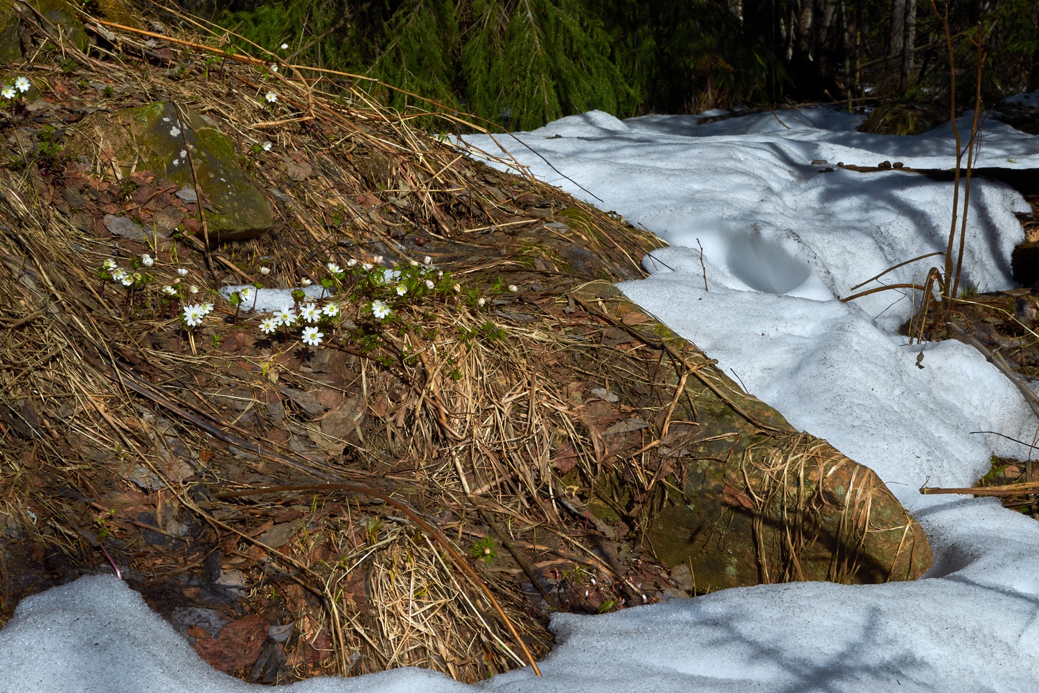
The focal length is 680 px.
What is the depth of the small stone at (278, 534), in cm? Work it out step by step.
Endpoints: (264, 544), (302, 518)
Physical size ≈ 12.0 cm
Size in pixels = sqrt((302 - 264)^2 + (544 - 518)^2) = 46 px
Distance = focal length * physical size / size in pixels = 680 * 12.0 / 46 = 177.4 cm
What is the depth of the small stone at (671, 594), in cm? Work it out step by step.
Endpoints: (656, 596), (688, 593)
Physical size ≈ 9.8 cm
Size in pixels = sqrt((688 - 656)^2 + (596 - 593)^2) = 32 px
Distance = focal length * physical size / size in pixels = 680 * 9.8 / 32 = 208.3 cm
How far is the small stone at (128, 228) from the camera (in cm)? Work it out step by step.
Endpoints: (102, 220), (146, 233)
Physical size ≈ 16.0 cm
Size in pixels = sqrt((146 - 102)^2 + (233 - 220)^2) = 46 px
Distance = focal length * physical size / size in pixels = 680 * 16.0 / 46 = 236.5 cm
